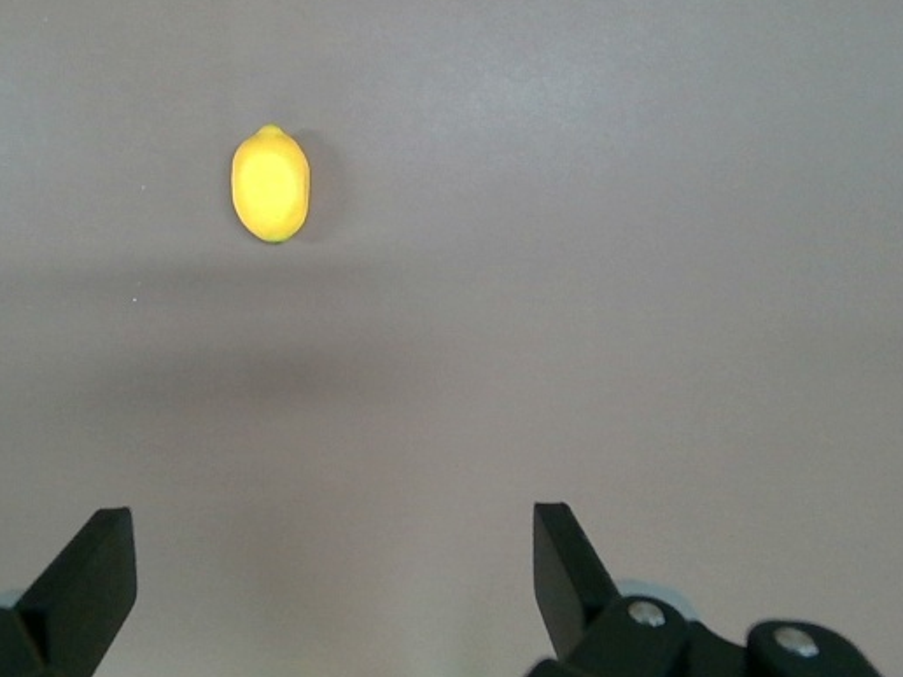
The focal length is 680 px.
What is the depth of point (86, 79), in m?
0.559
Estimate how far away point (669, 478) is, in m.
0.599
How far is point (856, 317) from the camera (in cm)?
57.1
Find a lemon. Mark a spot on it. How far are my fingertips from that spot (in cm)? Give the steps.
Where the fingertips would meet: at (334, 516), depth: about 16.4 cm
Lemon: at (272, 163), depth: about 51.4 cm
Ahead = object depth - fingertip depth = 51.4 - 16.4 = 35.0 cm
Right of the fingertips: about -7.0 cm
Down from the fingertips: about -14.1 cm
Total distance = sqrt(ahead^2 + right^2 + down^2) = sqrt(35.0^2 + (-7.0)^2 + (-14.1)^2) = 38.4 cm
